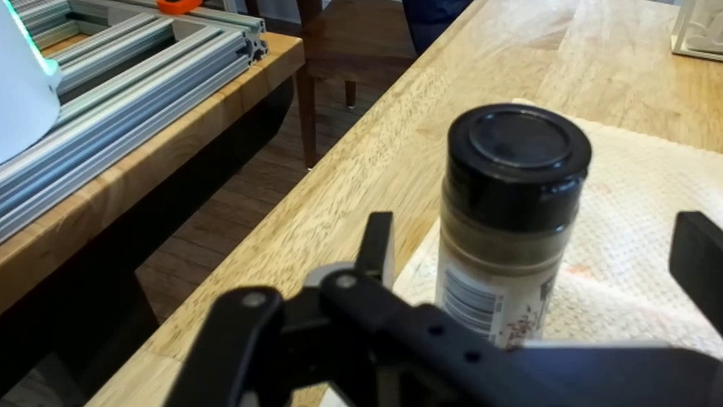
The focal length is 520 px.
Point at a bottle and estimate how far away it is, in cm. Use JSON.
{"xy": [516, 149], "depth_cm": 14.7}
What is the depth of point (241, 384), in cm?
8.4
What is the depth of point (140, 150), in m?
0.367
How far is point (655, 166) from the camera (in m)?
0.319
